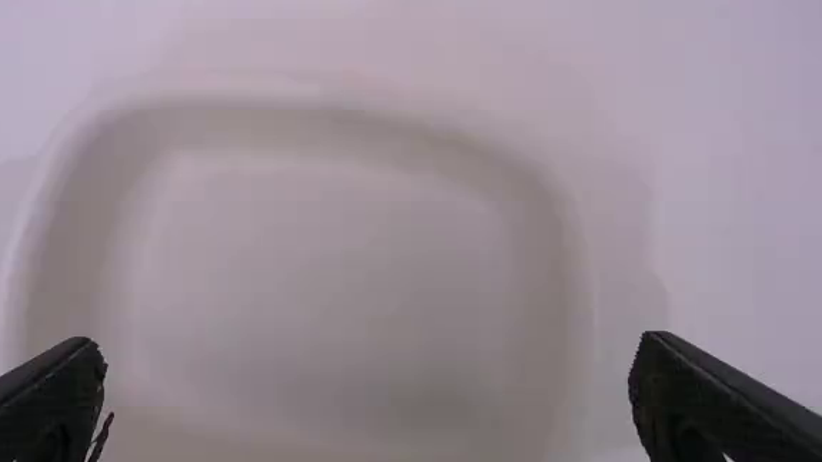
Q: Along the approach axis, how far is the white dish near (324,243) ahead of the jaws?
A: 114 millimeters
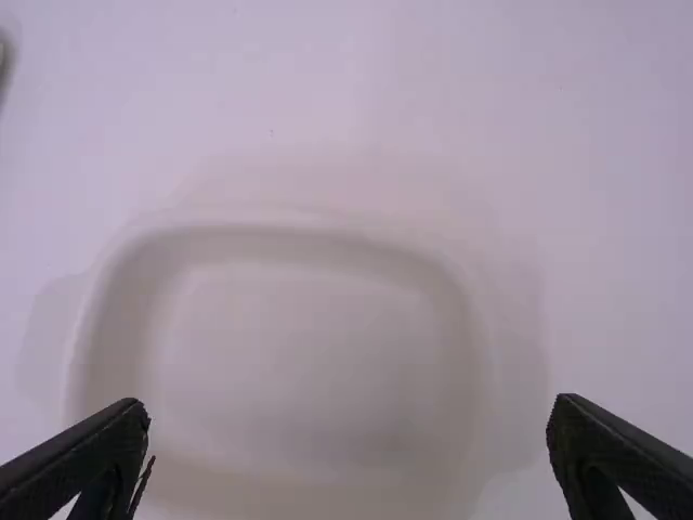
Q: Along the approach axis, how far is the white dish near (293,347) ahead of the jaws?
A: 114 millimeters
